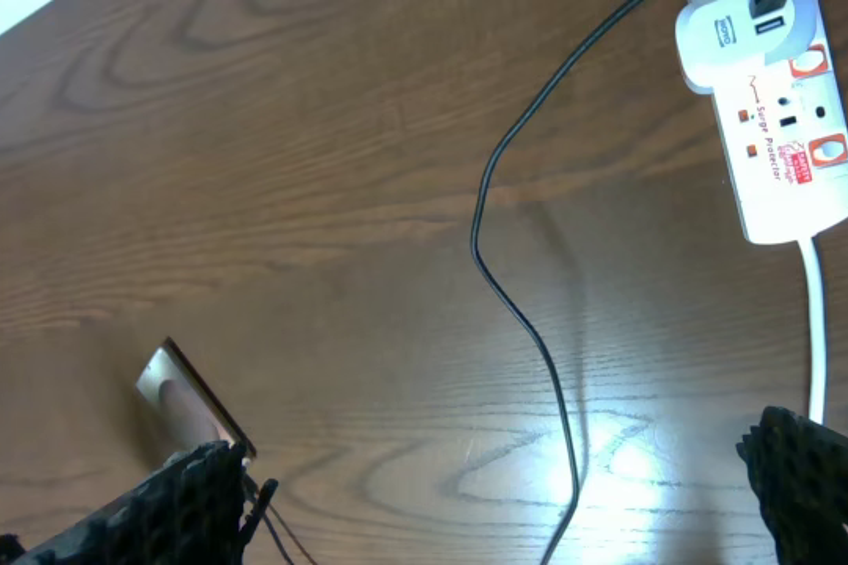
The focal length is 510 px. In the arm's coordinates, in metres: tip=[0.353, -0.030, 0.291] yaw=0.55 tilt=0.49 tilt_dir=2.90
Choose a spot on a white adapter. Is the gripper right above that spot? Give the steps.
White adapter: pixel (752, 41)
Spot straight below the gripper: (622, 294)
Offset right in the picture ≈ 0.072 m
Offset up in the picture ≈ 0.150 m
Picture right, in the arm's axes = (cos(yaw), sin(yaw)) = (cos(0.55), sin(0.55)) = (0.853, 0.523)
Picture up, in the arm's axes = (-sin(yaw), cos(yaw)) = (-0.523, 0.853)
Move = offset right × picture right + offset up × picture up = 0.072 × (0.853, 0.523) + 0.150 × (-0.523, 0.853) = (-0.017, 0.166) m
New position = tip + move = (0.353, -0.030) + (-0.017, 0.166) = (0.336, 0.136) m
Length of the move = √((-0.017)² + 0.166²) = 0.167 m
Lined up (within 0.02 m)? 0.167 ≥ 0.02, so no
